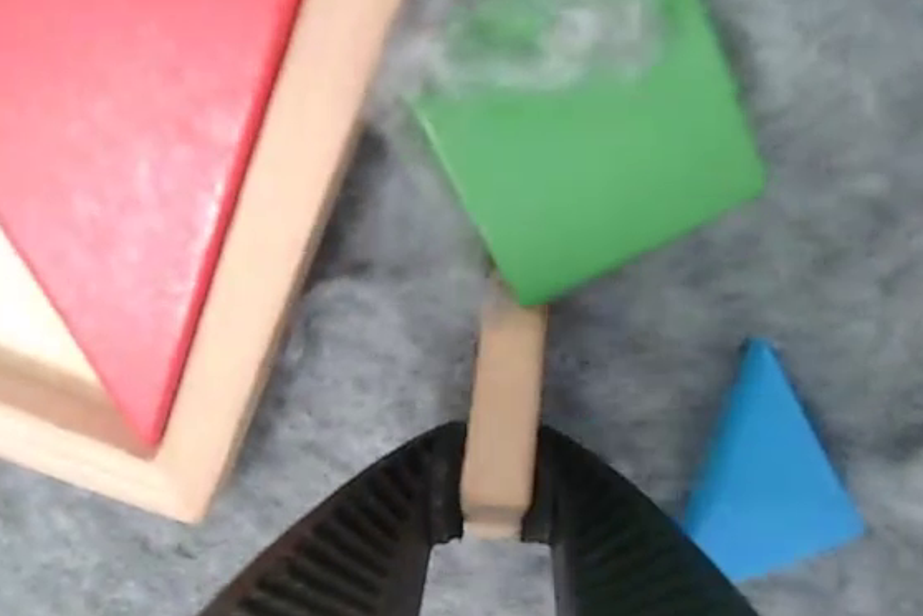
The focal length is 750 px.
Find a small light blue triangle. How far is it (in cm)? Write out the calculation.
Position in the image: (771, 505)
Endpoints: (690, 500), (815, 434)
Span in the image = sqrt((815 - 690)^2 + (500 - 434)^2) = 141 px
Physical span ≈ 2.1 cm
Distance from the camera = focal length * physical span / span in the image = 750 * 2.1 / 141 = 11.2 cm
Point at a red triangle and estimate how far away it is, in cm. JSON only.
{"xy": [139, 45], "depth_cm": 8.7}
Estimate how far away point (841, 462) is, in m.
0.12
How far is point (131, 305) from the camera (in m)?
0.10
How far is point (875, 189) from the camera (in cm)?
10.2
